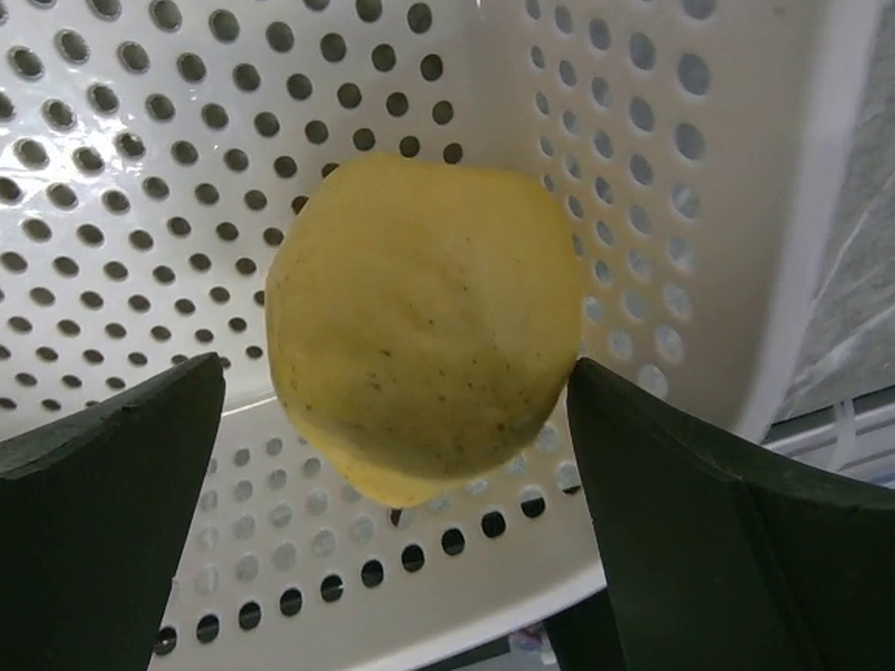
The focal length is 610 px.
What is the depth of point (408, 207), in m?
0.123
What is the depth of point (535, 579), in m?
0.147
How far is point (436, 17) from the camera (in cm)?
14.2
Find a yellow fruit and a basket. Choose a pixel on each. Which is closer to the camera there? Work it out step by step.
Yellow fruit: at (425, 288), depth ~ 11.7 cm
Basket: at (130, 102), depth ~ 13.9 cm
Depths: 11.7 < 13.9
Closer: yellow fruit
